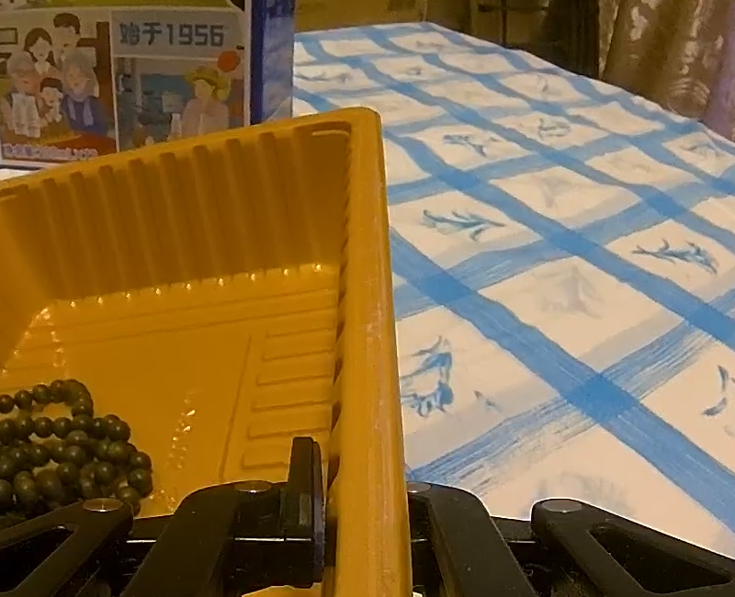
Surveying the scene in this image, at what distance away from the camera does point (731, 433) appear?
11.15 inches

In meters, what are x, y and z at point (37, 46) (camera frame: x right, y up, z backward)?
(-0.234, 0.181, -0.427)

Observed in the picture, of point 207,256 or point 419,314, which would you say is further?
point 419,314

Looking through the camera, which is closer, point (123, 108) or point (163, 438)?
point (163, 438)

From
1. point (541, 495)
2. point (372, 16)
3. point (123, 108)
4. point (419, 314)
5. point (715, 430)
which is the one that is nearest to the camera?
point (541, 495)

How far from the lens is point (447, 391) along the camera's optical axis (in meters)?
0.302

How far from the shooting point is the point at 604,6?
1.660m

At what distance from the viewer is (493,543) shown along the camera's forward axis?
79 millimetres

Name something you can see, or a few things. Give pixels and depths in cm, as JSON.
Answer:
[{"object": "yellow tray", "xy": [144, 243], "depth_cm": 29.6}]

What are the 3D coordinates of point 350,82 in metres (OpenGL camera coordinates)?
(-0.017, 0.231, -0.713)

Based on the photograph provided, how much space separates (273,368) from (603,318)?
203mm

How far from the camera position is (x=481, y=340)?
1.098 ft

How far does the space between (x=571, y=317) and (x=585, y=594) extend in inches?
11.88

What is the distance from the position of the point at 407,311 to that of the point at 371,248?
0.587 feet

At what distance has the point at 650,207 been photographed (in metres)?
0.494

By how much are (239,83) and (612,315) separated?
270 millimetres

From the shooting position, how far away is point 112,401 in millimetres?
233

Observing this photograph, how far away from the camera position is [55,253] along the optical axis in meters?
0.298
